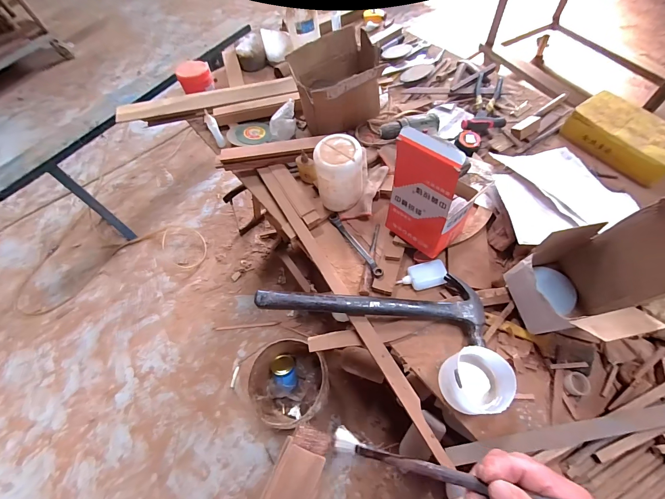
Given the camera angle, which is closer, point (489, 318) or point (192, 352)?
point (489, 318)

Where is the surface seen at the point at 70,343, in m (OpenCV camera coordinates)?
(-1.156, 0.416, 1.372)

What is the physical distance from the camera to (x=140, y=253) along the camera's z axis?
1552 millimetres

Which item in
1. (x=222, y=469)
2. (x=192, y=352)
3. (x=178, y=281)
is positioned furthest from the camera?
(x=178, y=281)

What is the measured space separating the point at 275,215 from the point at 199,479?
98.3cm

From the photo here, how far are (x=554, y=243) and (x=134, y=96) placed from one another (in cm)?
168.4

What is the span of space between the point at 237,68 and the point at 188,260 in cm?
92.9

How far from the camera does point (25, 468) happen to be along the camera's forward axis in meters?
1.119

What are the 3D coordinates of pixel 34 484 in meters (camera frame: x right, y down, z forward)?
(-1.051, 0.829, 1.095)

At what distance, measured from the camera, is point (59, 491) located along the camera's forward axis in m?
1.073

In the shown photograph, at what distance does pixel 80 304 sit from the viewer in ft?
4.794

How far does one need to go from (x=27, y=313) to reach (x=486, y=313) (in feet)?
6.311

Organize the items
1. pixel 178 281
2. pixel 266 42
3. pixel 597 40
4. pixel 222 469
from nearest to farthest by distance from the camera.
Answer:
pixel 266 42, pixel 222 469, pixel 178 281, pixel 597 40

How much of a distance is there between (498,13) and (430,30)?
64.2 cm

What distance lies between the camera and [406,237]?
626 millimetres

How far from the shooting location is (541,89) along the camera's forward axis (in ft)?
5.282

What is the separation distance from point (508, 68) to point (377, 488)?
2051mm

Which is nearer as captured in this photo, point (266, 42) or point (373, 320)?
point (373, 320)

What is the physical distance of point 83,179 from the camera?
5.965 feet

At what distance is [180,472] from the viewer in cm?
108.7

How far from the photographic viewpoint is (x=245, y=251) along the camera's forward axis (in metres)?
1.506

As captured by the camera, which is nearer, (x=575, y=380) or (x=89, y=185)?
(x=575, y=380)

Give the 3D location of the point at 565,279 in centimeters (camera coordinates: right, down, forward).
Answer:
(41.6, 5.5, 55.6)
